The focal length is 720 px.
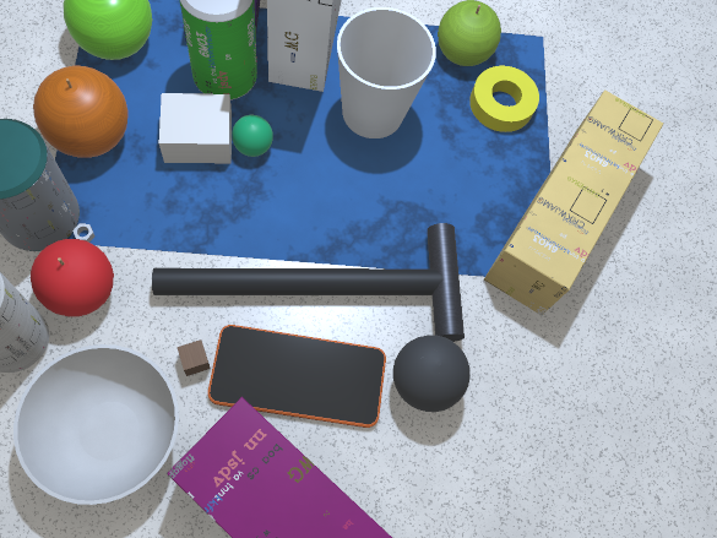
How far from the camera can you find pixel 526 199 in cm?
73.7

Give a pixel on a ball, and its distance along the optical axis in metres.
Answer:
[432, 373], 0.588 metres

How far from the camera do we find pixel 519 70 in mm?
773

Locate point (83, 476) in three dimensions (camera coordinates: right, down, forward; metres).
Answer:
(-0.226, 0.171, 0.579)

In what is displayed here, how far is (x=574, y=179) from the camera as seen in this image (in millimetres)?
668

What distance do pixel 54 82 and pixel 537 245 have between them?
1.485ft

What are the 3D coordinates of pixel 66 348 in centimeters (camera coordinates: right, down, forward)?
(-25.9, 7.1, 62.9)

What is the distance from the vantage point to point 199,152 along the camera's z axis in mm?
695

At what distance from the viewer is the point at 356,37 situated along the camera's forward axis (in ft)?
2.281

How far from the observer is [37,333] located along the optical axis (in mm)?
595

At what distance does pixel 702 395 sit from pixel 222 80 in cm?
54.9

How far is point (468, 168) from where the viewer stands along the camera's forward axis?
74.3 cm

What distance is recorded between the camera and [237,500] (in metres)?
0.535

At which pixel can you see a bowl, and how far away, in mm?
(96,424), 603 mm
